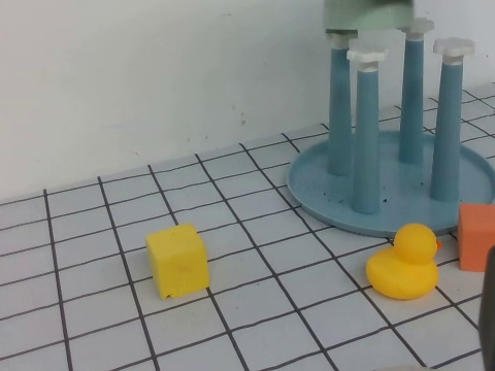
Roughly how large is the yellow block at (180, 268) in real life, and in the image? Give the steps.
True span: about 4.6 cm
Endpoints: (169, 229), (188, 293)
Apparent span = sqrt((188 - 169)^2 + (293 - 229)^2) = 67 px
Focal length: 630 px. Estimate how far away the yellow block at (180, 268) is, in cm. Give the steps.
Distance = focal length * true span / apparent span = 630 * 4.6 / 67 = 43.3 cm
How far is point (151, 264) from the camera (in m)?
0.439
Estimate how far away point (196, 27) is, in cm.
59.2
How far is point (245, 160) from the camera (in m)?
0.625
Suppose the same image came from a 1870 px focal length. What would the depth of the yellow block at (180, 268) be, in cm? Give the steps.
Distance = focal length * true span / apparent span = 1870 * 4.6 / 67 = 128.4 cm
